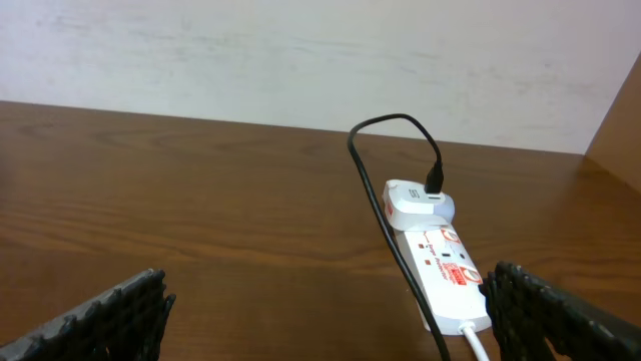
the socket at x=446, y=266 or the point at x=138, y=306 nearer to camera
The point at x=138, y=306
Less than 15 cm from the camera: is that where the black charger at x=434, y=179 is? True or false?
False
Now find how far the socket at x=446, y=266 is from the white adapter at x=416, y=204. (in centimeters)
6.9 cm
From where the camera is, is the white adapter at x=416, y=204 the more distant one compared to the point at x=474, y=35? True or false?
False
Tell me the distance from the viewpoint to the point at x=119, y=304. (in centimeters)
7.8 cm
depth of the point at x=202, y=204
(in centimeters)
39.0 cm
Relative to the camera, is the point at x=127, y=252 farther off than the point at x=45, y=21? True or false?
False
